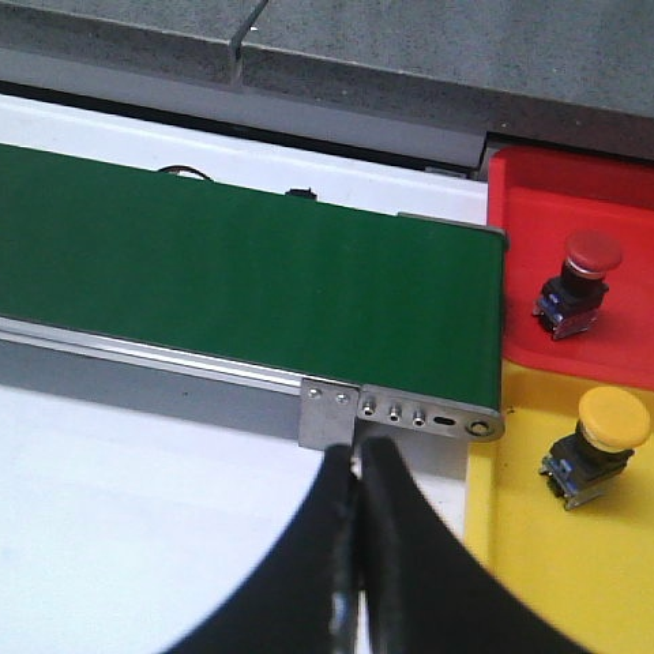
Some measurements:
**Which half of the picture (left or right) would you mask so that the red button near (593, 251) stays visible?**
left

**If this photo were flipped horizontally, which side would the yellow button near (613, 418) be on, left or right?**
left

